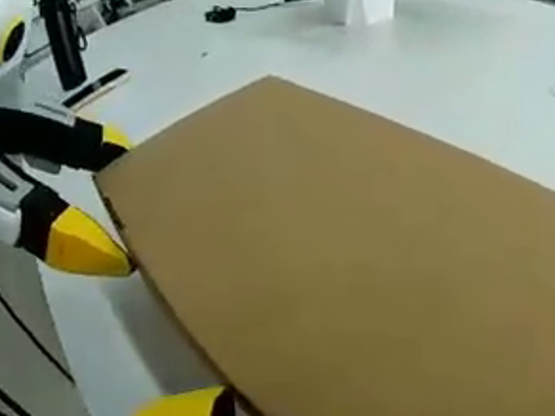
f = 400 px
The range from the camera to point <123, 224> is 20.1 centimeters.
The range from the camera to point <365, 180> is 17.2 centimeters.
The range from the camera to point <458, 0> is 82.7 centimeters.
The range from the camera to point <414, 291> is 12.4 centimeters.
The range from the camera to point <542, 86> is 41.9 centimeters.
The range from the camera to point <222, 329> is 13.4 centimeters.
